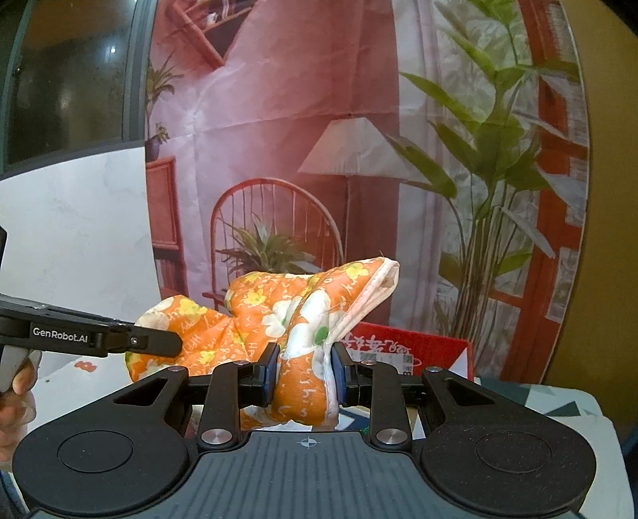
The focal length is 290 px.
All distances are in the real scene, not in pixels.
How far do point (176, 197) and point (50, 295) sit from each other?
30.30 inches

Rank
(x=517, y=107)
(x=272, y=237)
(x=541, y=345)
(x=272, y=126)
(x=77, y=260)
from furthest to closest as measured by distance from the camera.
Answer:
(x=77, y=260) → (x=272, y=237) → (x=272, y=126) → (x=541, y=345) → (x=517, y=107)

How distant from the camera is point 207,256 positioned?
0.870 m

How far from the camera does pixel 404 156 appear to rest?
521mm

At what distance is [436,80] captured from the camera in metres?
0.434

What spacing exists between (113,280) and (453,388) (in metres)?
1.349

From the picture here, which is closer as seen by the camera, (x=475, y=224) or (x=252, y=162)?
(x=475, y=224)

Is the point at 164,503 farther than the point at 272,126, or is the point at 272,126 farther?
the point at 272,126

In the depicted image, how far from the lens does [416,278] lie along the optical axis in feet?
1.935

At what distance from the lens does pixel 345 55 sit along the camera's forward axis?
0.497 m

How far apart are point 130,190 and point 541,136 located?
1.358 metres

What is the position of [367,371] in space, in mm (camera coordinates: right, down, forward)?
(21, 31, 96)

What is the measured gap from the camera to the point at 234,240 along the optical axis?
79.7cm

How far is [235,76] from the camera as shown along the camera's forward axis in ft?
2.081

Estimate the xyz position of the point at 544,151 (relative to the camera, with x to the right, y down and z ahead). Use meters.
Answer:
(0.438, -0.232, 0.375)

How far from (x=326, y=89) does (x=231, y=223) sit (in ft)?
1.403

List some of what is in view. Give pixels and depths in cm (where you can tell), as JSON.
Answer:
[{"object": "cloth", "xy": [271, 304]}, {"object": "red box", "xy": [407, 347], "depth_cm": 37.7}]

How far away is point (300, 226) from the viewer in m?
0.682
